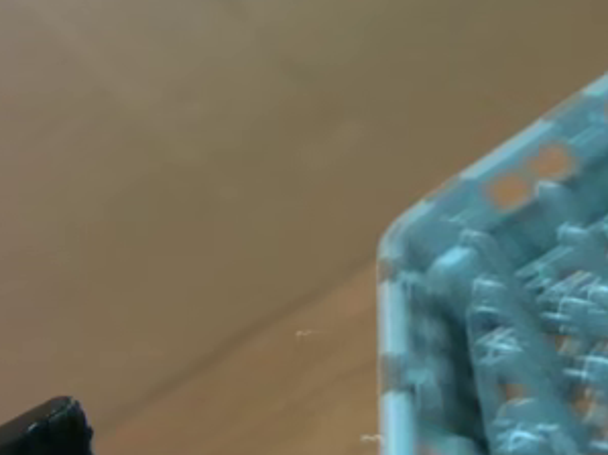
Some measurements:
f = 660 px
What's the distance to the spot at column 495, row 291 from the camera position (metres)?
0.417
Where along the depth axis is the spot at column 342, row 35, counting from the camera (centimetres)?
58.9
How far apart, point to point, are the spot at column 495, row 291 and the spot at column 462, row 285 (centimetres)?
2.9
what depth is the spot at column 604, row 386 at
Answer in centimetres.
32.8
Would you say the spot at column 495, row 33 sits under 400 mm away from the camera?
no
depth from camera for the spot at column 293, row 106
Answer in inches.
24.8
